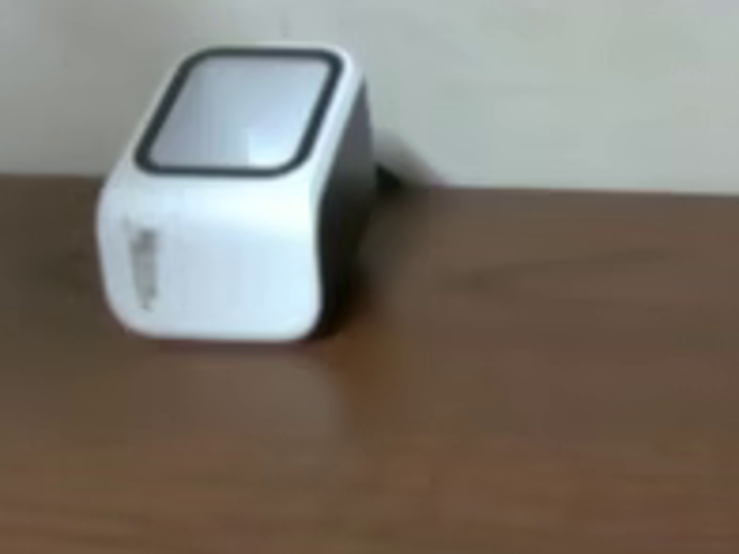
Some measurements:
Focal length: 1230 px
Prompt: how far behind the spot at pixel x=314, y=540, depth-wise, is the white scanner at x=239, y=197?
Response: 9.7 cm more distance.

Prompt: Give the depth of the spot at pixel x=209, y=118 relative to the camera.
Response: 53.3 cm.

Prompt: Estimate how far the spot at pixel x=642, y=88 lies from the white scanner at x=239, y=197 in the physical scene.
Response: That's roughly 20.9 cm.

Prompt: Let me know whether the spot at pixel x=182, y=160 is farther from the camera than 32 cm.
Response: yes

